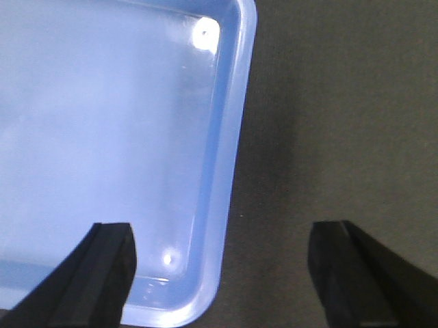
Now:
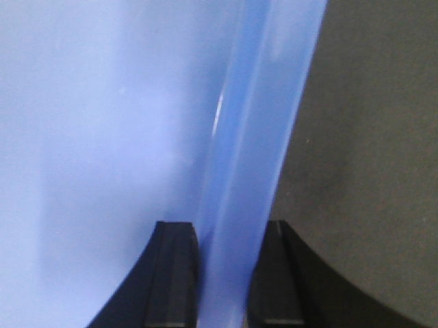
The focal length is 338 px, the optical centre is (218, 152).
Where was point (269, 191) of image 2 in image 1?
moved
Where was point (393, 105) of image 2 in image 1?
[337, 156]
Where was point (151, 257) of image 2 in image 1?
on the gripper
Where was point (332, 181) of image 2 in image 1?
[279, 249]
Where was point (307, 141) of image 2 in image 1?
[248, 204]
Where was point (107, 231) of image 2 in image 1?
out of view
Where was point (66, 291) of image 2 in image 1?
out of view
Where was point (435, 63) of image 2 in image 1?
[379, 104]
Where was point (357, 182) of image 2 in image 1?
[307, 247]
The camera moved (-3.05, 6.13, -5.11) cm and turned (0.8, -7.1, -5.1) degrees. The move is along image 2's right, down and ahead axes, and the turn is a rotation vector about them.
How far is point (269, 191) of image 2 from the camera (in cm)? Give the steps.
In image 1: it moved, so can't triangulate
Estimated depth ≈ 9.8 cm
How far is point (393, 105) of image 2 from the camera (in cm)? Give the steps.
In image 1: (337, 156)
Lens distortion: small
Without the rotation = (337, 156) rotated by (-0.8, 7.1, 5.1) degrees = (385, 174)
Parallax in y = 174 - 105 = 69 px
Pixels from centre = 174 - 152 = 22 px
Depth = (focal length · move down - pixels from centre · move ahead) / parallax = (338 · 6.13 - 22 · (-5.11)) / 69 = (2071.94 - (-112.42)) / 69 = 2184.36 / 69 = 31.7 cm
